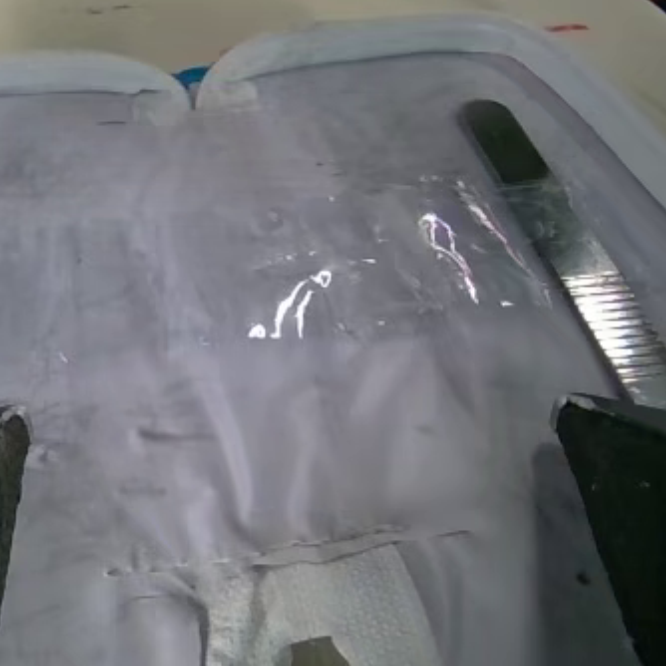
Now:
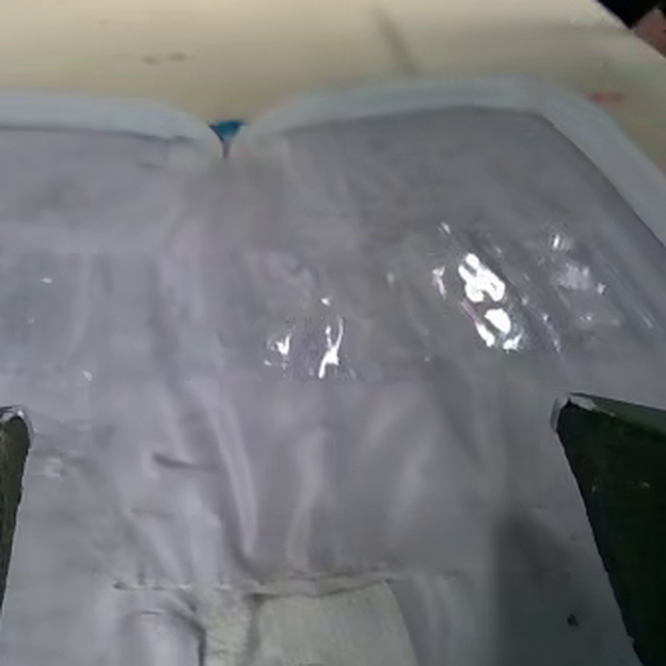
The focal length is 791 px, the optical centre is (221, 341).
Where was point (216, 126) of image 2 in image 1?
[179, 75]
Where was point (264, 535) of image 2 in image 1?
[261, 502]
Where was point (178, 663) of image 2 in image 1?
[180, 645]
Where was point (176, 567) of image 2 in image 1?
[171, 545]
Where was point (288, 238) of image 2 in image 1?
[262, 193]
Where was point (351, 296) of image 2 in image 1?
[336, 248]
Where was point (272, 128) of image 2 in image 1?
[237, 74]
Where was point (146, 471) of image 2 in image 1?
[132, 448]
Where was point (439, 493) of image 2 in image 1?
[440, 447]
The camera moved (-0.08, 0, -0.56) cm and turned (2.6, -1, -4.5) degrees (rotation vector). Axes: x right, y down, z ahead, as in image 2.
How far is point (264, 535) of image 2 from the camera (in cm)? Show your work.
In image 1: (261, 502)
Lens distortion: small
With the camera's turn undone = (261, 502) rotated by (-2.6, 1, 4.5) degrees = (261, 543)
Shift in y = 543 - 535 = 8 px, too small to triangulate
Depth by eye: about 10.1 cm
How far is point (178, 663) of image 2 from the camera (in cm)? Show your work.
In image 1: (180, 645)
Lens distortion: small
With the camera's turn undone = (180, 645) rotated by (-2.6, 1, 4.5) degrees = (168, 683)
Shift in y = 683 - 663 = 20 px
Pixels from centre = 683 - 341 = 342 px
Depth = (focal length * move down - pixels from centre * move ahead) / shift = (791 * 0 - 342 * (-0.56)) / 20 = (0 - (-191.52)) / 20 = 191.52 / 20 = 9.6 cm
